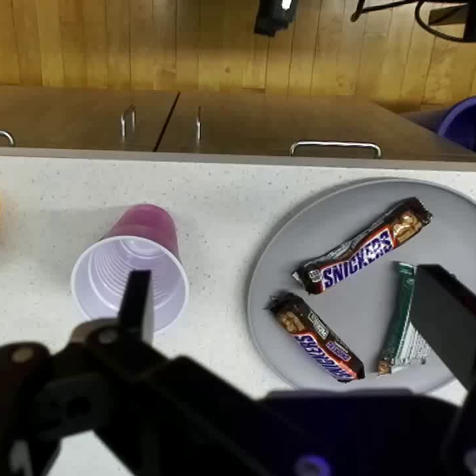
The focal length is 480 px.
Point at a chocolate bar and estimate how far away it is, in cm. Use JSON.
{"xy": [403, 220], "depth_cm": 44.2}
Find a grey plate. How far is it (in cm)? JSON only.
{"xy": [462, 242], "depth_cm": 47.2}
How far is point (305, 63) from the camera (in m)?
1.24
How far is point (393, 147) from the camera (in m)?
0.64
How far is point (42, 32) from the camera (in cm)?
122.5
